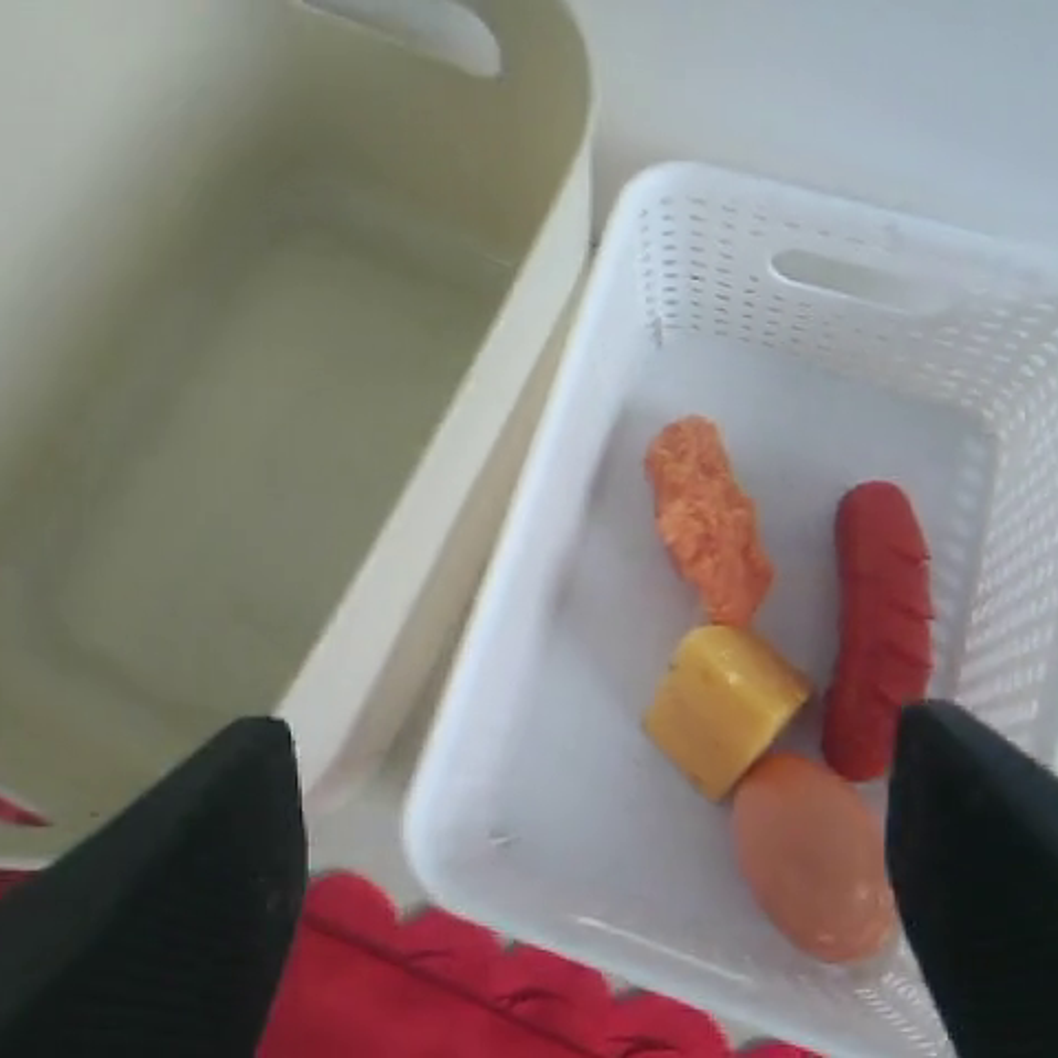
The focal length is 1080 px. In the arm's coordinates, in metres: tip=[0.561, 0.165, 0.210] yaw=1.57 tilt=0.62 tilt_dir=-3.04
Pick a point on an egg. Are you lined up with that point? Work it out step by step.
Egg: at (816, 856)
Where the gripper would land if lowered vertically: (623, 781)
Gap right in the picture ≈ 0.055 m
Gap up in the picture ≈ -0.019 m
Picture right, in the arm's axes = (cos(yaw), sin(yaw)) = (cos(1.57), sin(1.57)) = (0.001, 1.000)
Picture up, in the arm's axes = (-sin(yaw), cos(yaw)) = (-1.000, 0.001)
Move = gap right · picture right + gap up · picture up = 0.055 · (0.001, 1.000) + (-0.019) · (-1.000, 0.001) = (0.019, 0.055) m
Target = tip + move = (0.561, 0.165) + (0.019, 0.055) = (0.580, 0.220) m
Distance to move = √(0.019² + 0.055²) = 0.058 m
Lined up (within 0.02 m)? 0.058 ≥ 0.02, so no
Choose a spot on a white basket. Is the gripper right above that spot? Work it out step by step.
White basket: at (589, 739)
Where the gripper would land if lowered vertically: (623, 781)
Gap right in the picture ≈ -0.011 m
Gap up in the picture ≈ 0.013 m
Picture right, in the arm's axes = (cos(yaw), sin(yaw)) = (cos(1.57), sin(1.57)) = (0.001, 1.000)
Picture up, in the arm's axes = (-sin(yaw), cos(yaw)) = (-1.000, 0.001)
Move = gap right · picture right + gap up · picture up = -0.011 · (0.001, 1.000) + 0.013 · (-1.000, 0.001) = (-0.013, -0.011) m
Target = tip + move = (0.561, 0.165) + (-0.013, -0.011) = (0.548, 0.154) m
Distance to move = √((-0.013)² + (-0.011)²) = 0.017 m
Lined up (within 0.02 m)? 0.017 < 0.02, so yes
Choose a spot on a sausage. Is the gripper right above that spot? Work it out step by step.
Sausage: at (882, 620)
Where the gripper would land if lowered vertically: (623, 781)
Gap right in the picture ≈ 0.081 m
Gap up in the picture ≈ 0.049 m
Picture right, in the arm's axes = (cos(yaw), sin(yaw)) = (cos(1.57), sin(1.57)) = (0.001, 1.000)
Picture up, in the arm's axes = (-sin(yaw), cos(yaw)) = (-1.000, 0.001)
Move = gap right · picture right + gap up · picture up = 0.081 · (0.001, 1.000) + 0.049 · (-1.000, 0.001) = (-0.049, 0.081) m
Target = tip + move = (0.561, 0.165) + (-0.049, 0.081) = (0.512, 0.246) m
Distance to move = √((-0.049)² + 0.081²) = 0.095 m
Lined up (within 0.02 m)? 0.095 ≥ 0.02, so no
